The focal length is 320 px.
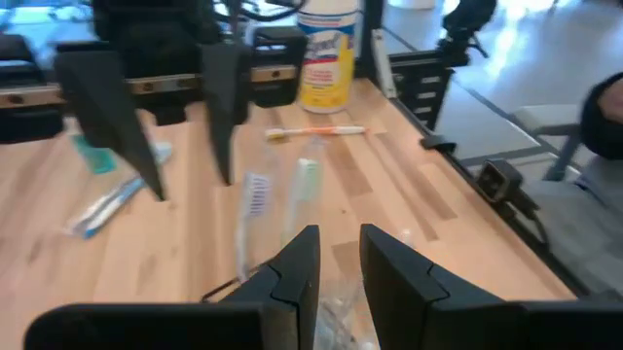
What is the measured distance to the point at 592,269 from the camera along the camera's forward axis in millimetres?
565

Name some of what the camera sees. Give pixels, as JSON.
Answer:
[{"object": "brush heads", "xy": [307, 179]}]

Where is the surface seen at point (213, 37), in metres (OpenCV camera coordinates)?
(-0.063, -0.088, 0.196)

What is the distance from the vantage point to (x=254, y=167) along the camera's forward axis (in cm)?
49.3

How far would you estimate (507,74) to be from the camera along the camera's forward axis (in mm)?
2800

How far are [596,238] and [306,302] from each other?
782 millimetres

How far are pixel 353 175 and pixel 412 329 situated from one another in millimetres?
418

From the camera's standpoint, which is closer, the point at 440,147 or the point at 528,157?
the point at 440,147

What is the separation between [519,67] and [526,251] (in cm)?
322.9

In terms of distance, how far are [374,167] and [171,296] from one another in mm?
326

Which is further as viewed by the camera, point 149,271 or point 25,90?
point 149,271

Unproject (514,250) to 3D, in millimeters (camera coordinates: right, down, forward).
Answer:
(241, 87, 375)

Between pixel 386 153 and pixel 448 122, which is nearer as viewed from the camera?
pixel 386 153

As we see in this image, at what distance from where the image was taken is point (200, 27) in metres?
0.191

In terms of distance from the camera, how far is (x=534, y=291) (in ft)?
1.099

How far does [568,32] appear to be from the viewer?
3.625m

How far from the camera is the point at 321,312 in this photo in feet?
1.046

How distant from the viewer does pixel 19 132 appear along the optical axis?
0.573ft
